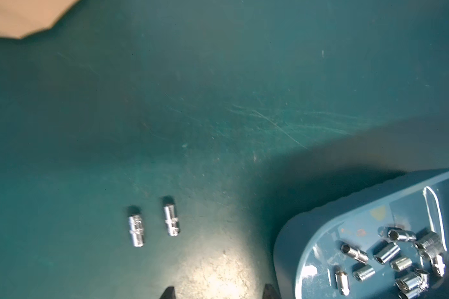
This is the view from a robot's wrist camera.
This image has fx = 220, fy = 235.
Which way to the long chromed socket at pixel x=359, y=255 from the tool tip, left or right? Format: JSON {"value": "right"}
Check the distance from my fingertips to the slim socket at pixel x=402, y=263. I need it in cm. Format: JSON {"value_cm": 26.4}
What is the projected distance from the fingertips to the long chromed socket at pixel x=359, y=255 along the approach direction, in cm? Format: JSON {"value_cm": 10.2}
